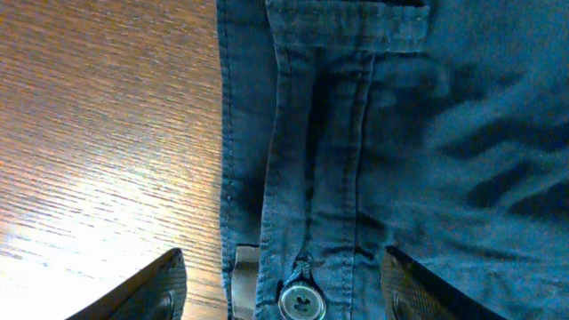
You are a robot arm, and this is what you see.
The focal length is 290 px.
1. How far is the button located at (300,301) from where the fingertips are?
about 3.0 centimetres
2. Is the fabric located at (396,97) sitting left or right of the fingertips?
right
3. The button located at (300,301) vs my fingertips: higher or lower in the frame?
lower
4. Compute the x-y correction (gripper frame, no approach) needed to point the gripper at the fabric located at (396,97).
right 3.8 centimetres / up 4.9 centimetres
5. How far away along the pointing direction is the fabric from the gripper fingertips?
about 2.6 centimetres
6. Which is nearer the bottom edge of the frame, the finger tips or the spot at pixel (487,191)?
the finger tips
